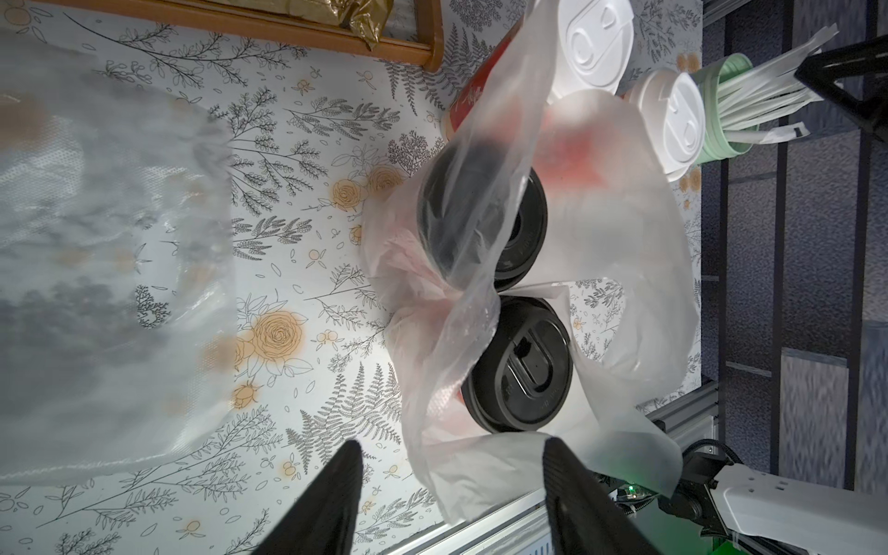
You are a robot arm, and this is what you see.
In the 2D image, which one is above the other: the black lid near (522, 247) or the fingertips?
The black lid near (522, 247).
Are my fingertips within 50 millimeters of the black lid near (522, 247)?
No.
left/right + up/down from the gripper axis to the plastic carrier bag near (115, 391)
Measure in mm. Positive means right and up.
[-258, -96]
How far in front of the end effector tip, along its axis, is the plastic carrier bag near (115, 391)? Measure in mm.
115
